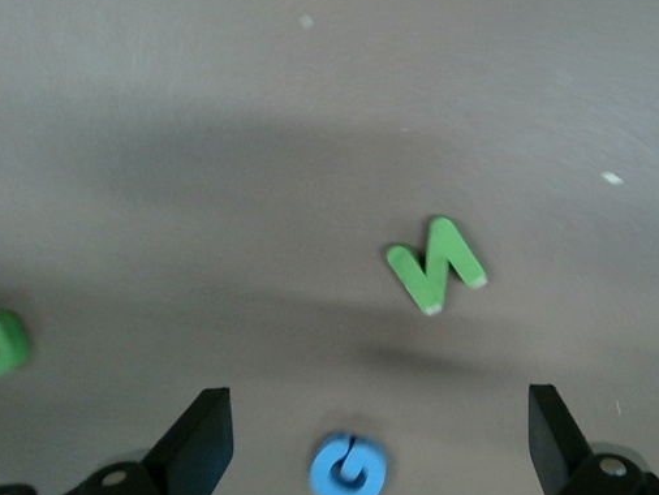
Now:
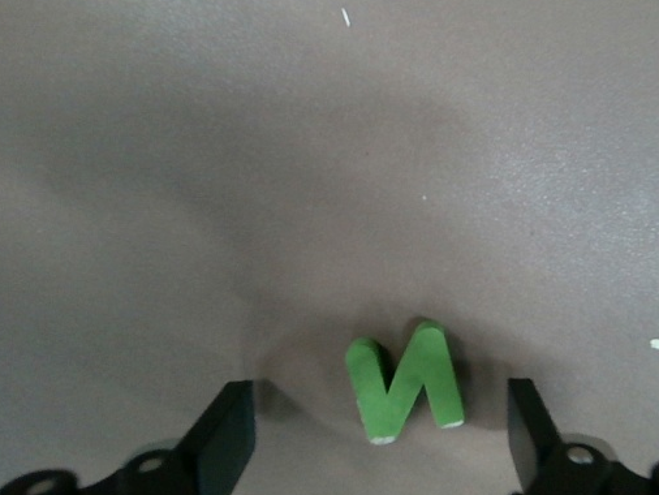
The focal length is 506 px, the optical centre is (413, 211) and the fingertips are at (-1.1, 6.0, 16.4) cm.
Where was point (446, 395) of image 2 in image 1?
[467, 262]
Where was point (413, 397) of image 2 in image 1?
[445, 273]
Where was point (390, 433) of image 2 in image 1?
[436, 303]
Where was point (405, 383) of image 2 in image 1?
[436, 264]
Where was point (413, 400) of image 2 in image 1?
[445, 275]
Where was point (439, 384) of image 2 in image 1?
[459, 256]
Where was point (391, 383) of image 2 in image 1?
[426, 267]
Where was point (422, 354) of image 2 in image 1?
[441, 239]
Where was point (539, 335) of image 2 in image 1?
[522, 200]
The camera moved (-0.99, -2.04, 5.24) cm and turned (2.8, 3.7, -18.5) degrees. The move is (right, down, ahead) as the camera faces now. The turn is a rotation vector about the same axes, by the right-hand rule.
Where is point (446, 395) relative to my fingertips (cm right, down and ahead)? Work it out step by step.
Same point in image 1: (467, 262)
Lens distortion: small
With the camera's turn undone = (467, 262) rotated by (-2.8, -3.7, 18.5) degrees = (412, 296)
Parallax in y = 296 - 395 = -99 px
Pixels from centre = 296 - 211 = 85 px
Depth = (focal length * move down - pixels from centre * move ahead) / parallax = (506 * (-2.04) - 85 * 5.24) / (-99) = (-1032.24 - 445.4) / (-99) = -1477.64 / (-99) = 14.9 cm
Right of the camera = (x - centre x) * depth / focal length = (446 - 413) * 14.9 / 506 = 1.0 cm
Down from the camera = (y - centre y) * depth / focal length = (395 - 211) * 14.9 / 506 = 5.4 cm
From the fingertips = (right, down, depth) - fingertips = (1.0, 5.4, 14.9) - (-1.1, 6.0, 16.4) = (2.1, -0.6, -1.5) cm
Is that point where the fingertips would close? maybe
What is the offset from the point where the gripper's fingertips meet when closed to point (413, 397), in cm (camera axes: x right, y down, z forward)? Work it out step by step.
Same point in image 1: (445, 273)
Lens distortion: small
With the camera's turn undone = (445, 273) rotated by (-2.8, -3.7, 18.5) degrees = (388, 300)
Parallax in y = 300 - 397 = -97 px
Pixels from centre = 300 - 211 = 89 px
Depth = (focal length * move down - pixels from centre * move ahead) / parallax = (506 * (-2.04) - 89 * 5.24) / (-97) = (-1032.24 - 466.36) / (-97) = -1498.6 / (-97) = 15.4 cm
Right of the camera = (x - centre x) * depth / focal length = (413 - 413) * 15.4 / 506 = 0.0 cm
Down from the camera = (y - centre y) * depth / focal length = (397 - 211) * 15.4 / 506 = 5.7 cm
From the fingertips = (right, down, depth) - fingertips = (0.0, 5.7, 15.4) - (-1.1, 6.0, 16.4) = (1.1, -0.3, -1.0) cm
Is that point where the fingertips would close? yes
